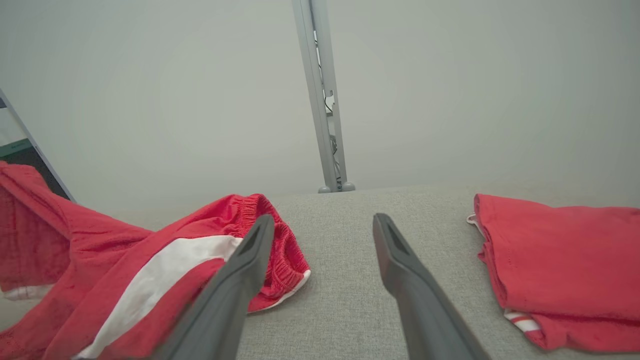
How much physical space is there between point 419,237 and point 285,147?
1.683 ft

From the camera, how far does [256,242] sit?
92mm

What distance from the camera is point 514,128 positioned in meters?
0.61

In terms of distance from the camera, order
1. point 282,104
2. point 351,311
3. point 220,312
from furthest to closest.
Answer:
point 282,104 → point 351,311 → point 220,312

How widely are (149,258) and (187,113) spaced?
24.91 inches

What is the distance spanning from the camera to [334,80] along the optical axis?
628 millimetres

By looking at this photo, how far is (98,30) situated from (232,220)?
0.78 meters

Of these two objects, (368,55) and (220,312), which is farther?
(368,55)

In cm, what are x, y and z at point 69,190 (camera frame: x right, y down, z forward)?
(-92.4, -3.3, 88.1)

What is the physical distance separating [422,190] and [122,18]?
33.13 inches

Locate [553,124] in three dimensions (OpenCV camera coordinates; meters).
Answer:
(0.573, -0.185, 0.588)

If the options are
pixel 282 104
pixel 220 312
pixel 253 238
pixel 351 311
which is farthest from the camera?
pixel 282 104

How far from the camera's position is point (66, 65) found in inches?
26.76

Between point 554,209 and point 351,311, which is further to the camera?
point 554,209

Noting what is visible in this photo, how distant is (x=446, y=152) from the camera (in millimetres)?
662

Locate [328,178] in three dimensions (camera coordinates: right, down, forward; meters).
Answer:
(0.024, -0.064, 0.741)

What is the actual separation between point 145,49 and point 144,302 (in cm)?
73.5

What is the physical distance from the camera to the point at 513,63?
547 millimetres

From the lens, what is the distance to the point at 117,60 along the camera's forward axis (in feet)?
2.17

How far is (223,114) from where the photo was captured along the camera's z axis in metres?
0.69

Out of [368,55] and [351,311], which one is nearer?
[351,311]

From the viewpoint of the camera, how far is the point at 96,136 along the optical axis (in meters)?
0.78

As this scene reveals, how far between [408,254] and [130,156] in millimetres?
973
